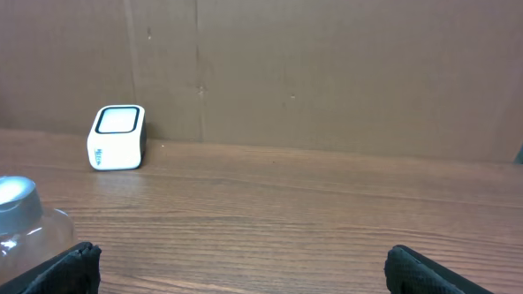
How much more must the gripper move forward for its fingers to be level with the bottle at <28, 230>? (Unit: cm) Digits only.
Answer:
6.9
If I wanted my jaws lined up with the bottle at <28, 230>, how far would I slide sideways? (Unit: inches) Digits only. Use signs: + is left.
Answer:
5.5
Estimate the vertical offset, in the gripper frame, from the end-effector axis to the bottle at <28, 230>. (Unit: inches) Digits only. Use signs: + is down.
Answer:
1.9
